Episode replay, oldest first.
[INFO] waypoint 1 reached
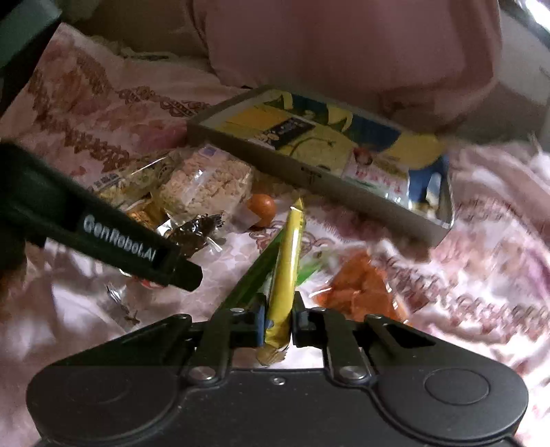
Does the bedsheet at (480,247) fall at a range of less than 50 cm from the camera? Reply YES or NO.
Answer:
YES
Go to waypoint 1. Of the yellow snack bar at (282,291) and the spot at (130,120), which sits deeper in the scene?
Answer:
The spot at (130,120), I'd say.
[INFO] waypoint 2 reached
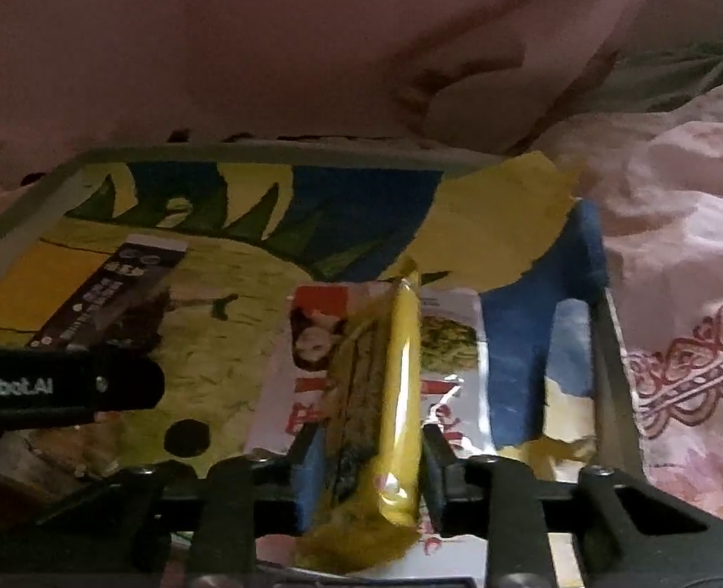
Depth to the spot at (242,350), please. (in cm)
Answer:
Roughly 23.6 cm.
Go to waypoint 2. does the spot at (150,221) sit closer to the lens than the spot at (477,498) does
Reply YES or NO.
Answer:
NO
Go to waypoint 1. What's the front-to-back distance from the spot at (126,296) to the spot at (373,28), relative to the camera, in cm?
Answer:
24.5 cm, approximately.
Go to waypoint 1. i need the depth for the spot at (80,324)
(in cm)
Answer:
Approximately 12.6 cm.
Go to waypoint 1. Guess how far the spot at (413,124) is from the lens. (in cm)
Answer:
About 53.6 cm.
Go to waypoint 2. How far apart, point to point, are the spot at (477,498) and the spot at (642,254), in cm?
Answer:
~21.3 cm
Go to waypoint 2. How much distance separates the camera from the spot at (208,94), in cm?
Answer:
Looks like 52.0 cm.
